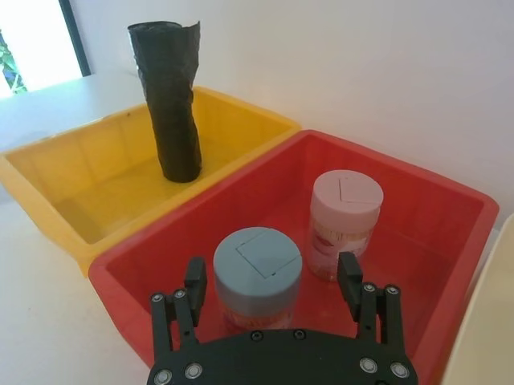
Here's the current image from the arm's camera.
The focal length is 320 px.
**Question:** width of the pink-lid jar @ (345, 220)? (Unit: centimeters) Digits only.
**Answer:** 4

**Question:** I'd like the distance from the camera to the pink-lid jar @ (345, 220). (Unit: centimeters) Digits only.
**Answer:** 21

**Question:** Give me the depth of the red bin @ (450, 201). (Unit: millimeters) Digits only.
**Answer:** 254

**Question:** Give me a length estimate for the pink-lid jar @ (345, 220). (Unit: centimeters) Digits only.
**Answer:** 9

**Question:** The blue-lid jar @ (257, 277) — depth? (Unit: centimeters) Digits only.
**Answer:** 17

